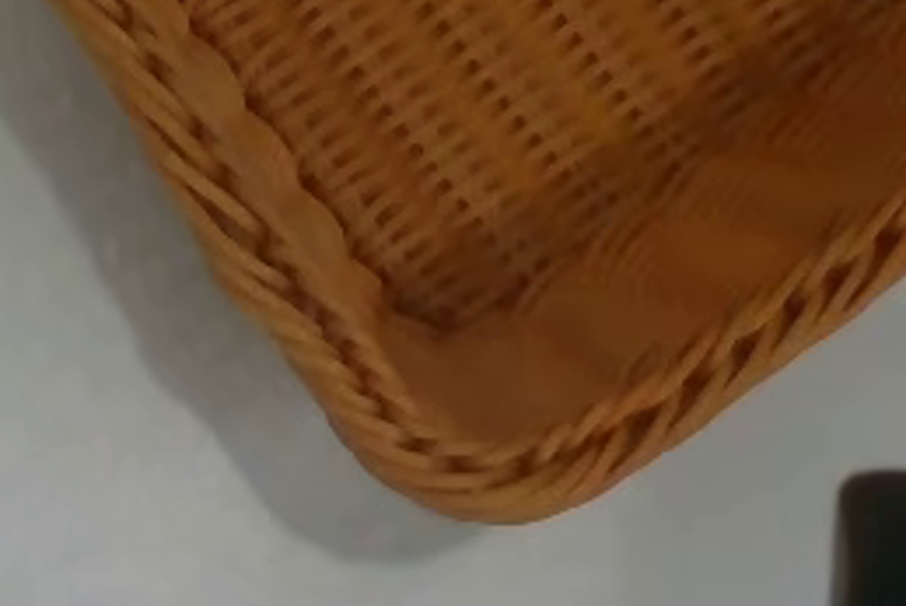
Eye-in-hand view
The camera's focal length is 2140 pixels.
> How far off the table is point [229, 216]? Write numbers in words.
ninety-four millimetres
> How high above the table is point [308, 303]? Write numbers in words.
eighty-nine millimetres
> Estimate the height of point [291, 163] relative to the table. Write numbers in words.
sixteen millimetres
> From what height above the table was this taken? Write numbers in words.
four hundred seventy-seven millimetres
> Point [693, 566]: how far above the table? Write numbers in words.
zero millimetres
